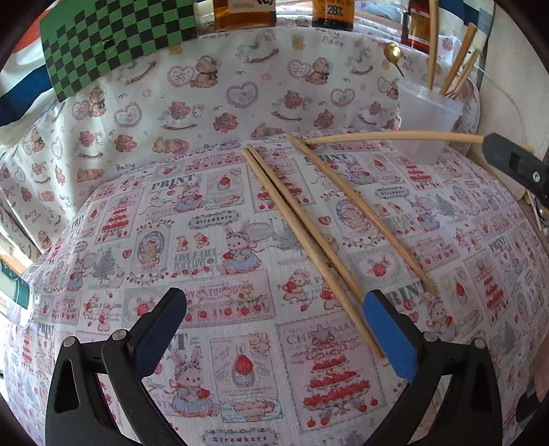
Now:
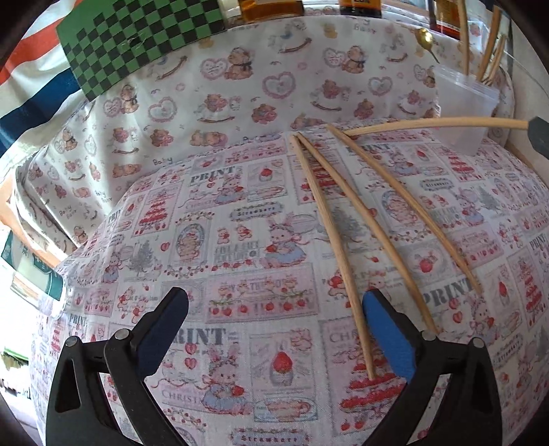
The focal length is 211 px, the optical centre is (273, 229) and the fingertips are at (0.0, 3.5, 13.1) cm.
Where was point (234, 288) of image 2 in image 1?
[193, 294]
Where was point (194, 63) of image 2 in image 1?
[162, 69]
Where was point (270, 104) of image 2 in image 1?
[232, 113]
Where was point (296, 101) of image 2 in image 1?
[257, 110]
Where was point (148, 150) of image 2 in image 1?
[112, 156]
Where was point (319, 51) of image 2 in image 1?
[285, 62]
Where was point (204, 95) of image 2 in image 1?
[169, 102]
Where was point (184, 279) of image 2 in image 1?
[146, 286]
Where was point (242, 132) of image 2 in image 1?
[203, 140]
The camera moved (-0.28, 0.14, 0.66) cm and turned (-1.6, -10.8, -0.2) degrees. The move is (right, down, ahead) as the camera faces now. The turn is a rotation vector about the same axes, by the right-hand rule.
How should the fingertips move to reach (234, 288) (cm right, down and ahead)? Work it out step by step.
Same point in image 1: (193, 294)
Lens distortion: small
With the camera's turn undone = (193, 294) rotated by (1.6, 10.8, 0.2) degrees = (236, 284)
Shift in y = 284 - 288 = -4 px, too small to triangulate
Depth ≈ 13.7 cm
Right of the camera ≈ -2.7 cm
Down from the camera ≈ 4.0 cm
From the fingertips = (right, down, depth) - fingertips = (-2.7, 4.0, 13.7) - (0.0, 3.5, 13.1) = (-2.7, 0.5, 0.6) cm
Between the fingers? maybe
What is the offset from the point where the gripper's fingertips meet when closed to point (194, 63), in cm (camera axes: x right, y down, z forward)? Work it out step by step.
Same point in image 1: (162, 69)
Lens distortion: too large to triangulate
Depth ≈ 15.7 cm
Right of the camera ≈ -8.2 cm
Down from the camera ≈ -17.2 cm
From the fingertips = (right, down, depth) - fingertips = (-8.2, -17.2, 15.7) - (0.0, 3.5, 13.1) = (-8.2, -20.7, 2.6) cm
Between the fingers? no
